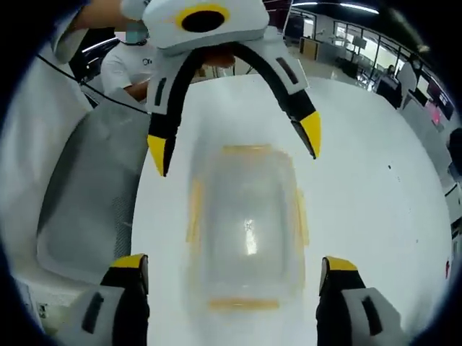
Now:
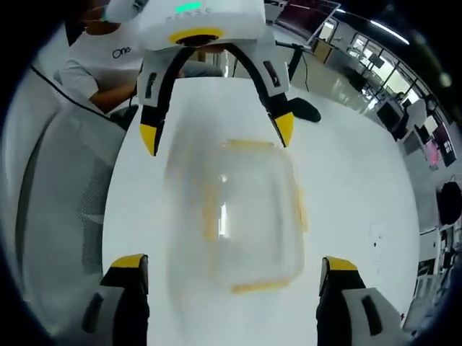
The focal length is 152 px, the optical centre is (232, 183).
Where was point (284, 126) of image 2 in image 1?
moved
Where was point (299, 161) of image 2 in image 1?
hidden
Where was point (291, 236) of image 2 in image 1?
[304, 153]
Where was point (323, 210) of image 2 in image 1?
[326, 137]
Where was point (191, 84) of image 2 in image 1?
[204, 84]
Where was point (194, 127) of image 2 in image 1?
[213, 104]
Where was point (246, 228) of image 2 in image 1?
[264, 149]
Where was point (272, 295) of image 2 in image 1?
[304, 203]
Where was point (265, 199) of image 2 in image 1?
[275, 131]
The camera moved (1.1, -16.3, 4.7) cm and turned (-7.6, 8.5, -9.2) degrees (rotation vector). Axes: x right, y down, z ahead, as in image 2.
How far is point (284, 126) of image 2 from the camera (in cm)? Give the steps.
In image 1: it moved, so can't triangulate
Depth by eye ≈ 14.5 cm
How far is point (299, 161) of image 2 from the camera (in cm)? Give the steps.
In image 1: hidden, so can't triangulate
Depth by eye ≈ 28.6 cm
